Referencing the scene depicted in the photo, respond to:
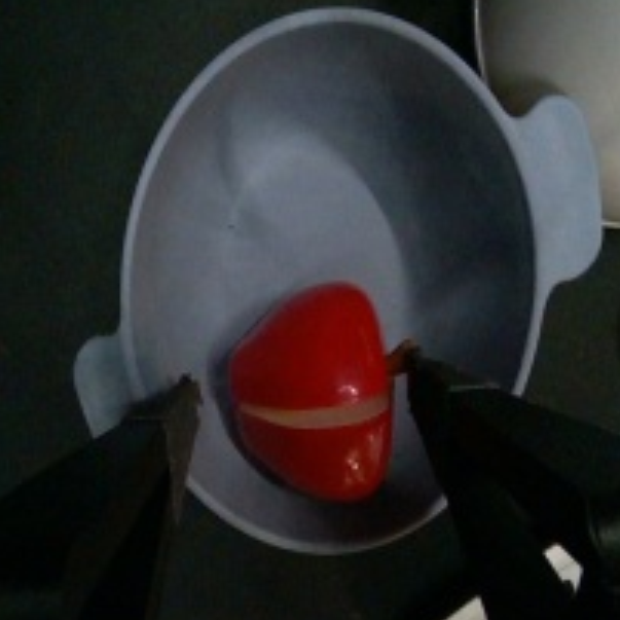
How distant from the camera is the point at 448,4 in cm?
17.9

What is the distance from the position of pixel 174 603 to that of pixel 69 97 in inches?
6.78

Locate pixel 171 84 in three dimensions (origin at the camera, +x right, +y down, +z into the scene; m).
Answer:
(-0.053, -0.064, 0.181)

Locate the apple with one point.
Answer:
[316,393]

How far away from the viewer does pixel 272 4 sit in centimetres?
17.7

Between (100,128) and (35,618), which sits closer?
(35,618)

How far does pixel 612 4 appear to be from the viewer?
0.126 metres

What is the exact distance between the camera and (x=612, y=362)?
8.16 inches

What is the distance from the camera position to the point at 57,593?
67 mm

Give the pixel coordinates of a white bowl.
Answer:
(593,41)

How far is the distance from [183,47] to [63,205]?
0.067m

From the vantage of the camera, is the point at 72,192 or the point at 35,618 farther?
the point at 72,192

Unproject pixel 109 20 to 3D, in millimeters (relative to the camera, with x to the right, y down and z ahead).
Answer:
(-74, -80, 175)

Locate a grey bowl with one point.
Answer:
[208,195]

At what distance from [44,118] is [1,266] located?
5.0cm

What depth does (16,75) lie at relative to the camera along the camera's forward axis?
17.8 centimetres

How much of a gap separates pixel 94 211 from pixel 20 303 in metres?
0.044

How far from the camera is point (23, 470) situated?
0.693 ft

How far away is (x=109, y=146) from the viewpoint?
7.27 inches
